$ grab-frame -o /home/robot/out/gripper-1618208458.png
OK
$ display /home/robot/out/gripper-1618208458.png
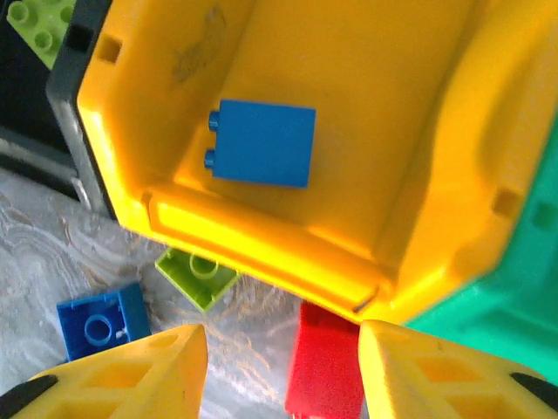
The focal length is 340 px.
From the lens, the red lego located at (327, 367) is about 14cm away.
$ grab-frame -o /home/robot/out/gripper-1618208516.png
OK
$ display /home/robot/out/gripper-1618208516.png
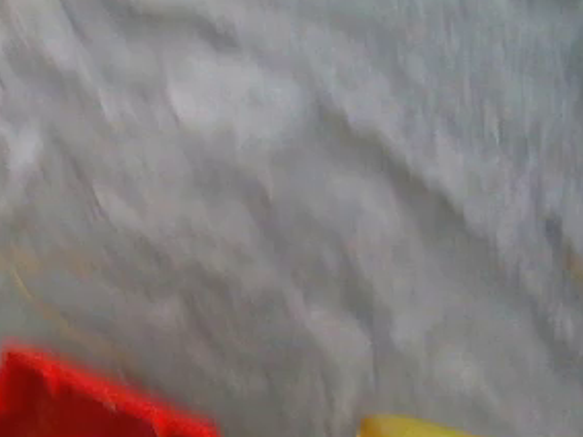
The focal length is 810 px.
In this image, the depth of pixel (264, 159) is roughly 14cm.
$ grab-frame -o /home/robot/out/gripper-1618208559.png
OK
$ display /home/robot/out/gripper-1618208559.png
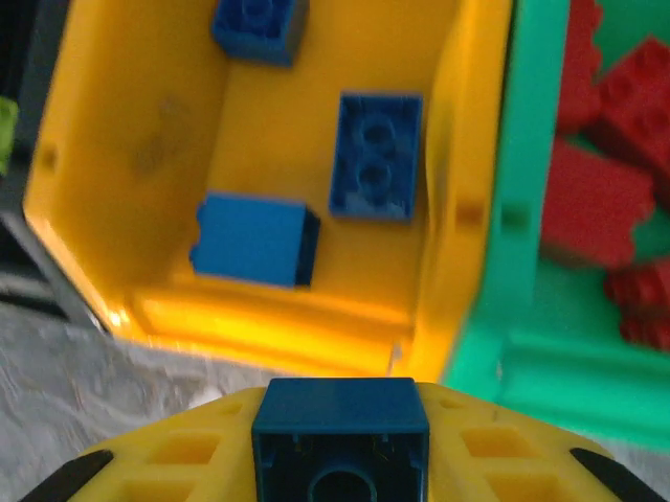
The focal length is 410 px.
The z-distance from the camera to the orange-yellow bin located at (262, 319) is 13cm.
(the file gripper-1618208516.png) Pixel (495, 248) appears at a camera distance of 14cm.
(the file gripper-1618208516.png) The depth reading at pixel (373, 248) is 14cm.
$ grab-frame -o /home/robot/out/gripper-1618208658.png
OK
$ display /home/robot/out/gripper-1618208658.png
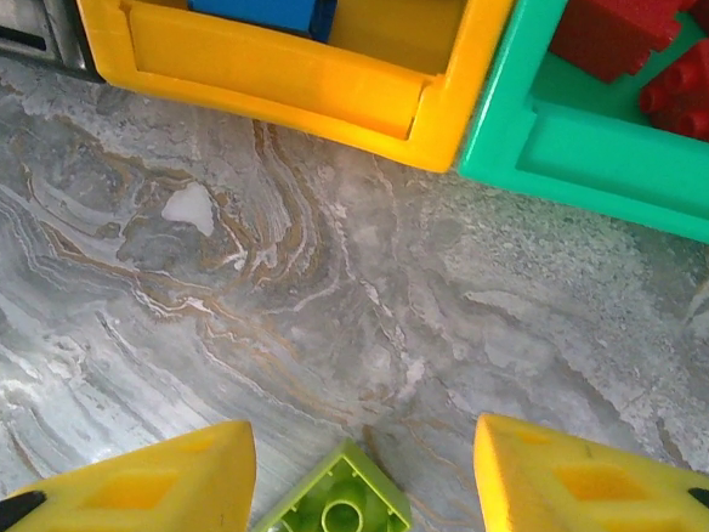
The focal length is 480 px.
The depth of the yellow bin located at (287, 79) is 14cm.
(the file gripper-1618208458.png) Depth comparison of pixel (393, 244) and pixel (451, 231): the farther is pixel (393, 244).
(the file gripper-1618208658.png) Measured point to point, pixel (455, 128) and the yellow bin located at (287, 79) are 5cm apart.
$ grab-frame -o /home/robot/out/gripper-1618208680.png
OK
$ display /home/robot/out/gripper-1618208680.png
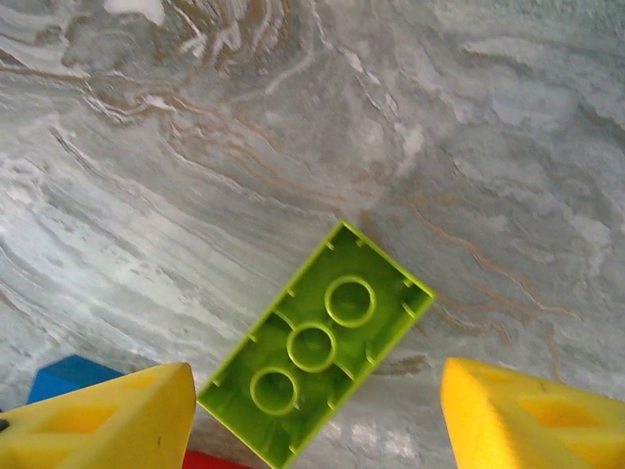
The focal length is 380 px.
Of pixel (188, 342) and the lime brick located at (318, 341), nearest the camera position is the lime brick located at (318, 341).
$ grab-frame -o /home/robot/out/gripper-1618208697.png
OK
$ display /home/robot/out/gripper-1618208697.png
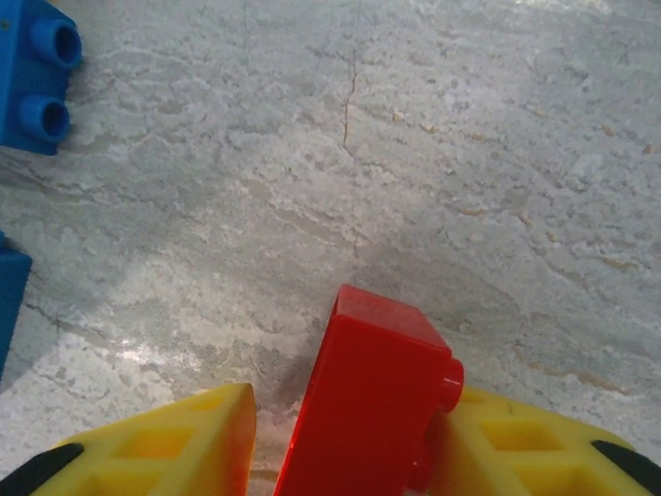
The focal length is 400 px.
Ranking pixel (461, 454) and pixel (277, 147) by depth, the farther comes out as pixel (277, 147).
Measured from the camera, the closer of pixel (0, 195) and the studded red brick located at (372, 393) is the studded red brick located at (372, 393).
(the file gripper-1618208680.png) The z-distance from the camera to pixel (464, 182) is 12cm.
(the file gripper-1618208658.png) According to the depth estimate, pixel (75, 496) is 6cm from the camera.
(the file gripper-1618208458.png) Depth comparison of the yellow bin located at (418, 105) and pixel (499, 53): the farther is the yellow bin located at (418, 105).
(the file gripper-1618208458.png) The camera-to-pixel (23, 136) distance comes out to 14cm.
